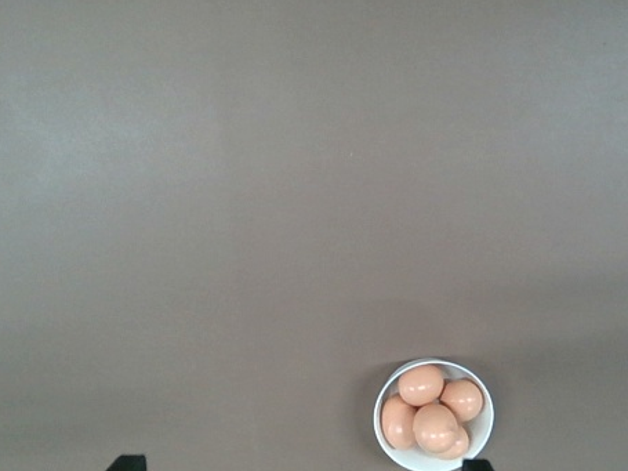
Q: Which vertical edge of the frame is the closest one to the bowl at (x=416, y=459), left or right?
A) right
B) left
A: A) right
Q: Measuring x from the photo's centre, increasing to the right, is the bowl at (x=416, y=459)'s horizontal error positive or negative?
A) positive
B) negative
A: A) positive
